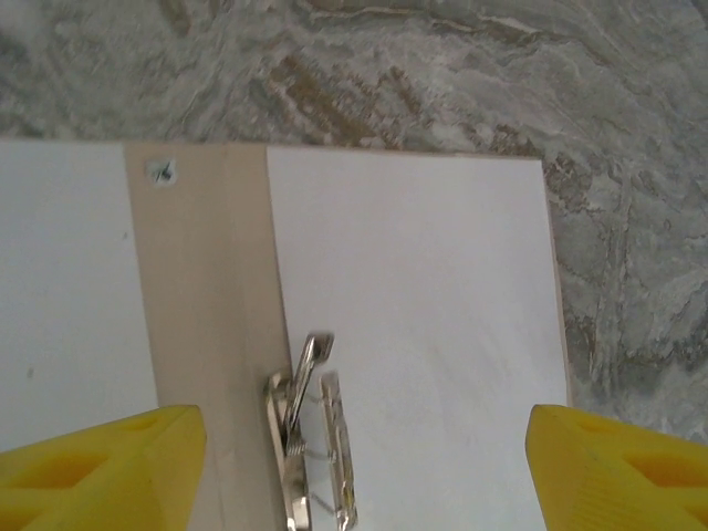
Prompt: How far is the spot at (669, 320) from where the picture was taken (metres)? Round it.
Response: 0.42 m.

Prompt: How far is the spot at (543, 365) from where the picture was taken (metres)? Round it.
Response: 0.31 m.

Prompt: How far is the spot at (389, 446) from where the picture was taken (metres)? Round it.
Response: 0.23 m.

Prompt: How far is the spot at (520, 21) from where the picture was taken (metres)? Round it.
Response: 0.32 m.

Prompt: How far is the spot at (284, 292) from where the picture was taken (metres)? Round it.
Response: 0.20 m.

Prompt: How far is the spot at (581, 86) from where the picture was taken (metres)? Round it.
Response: 0.36 m.

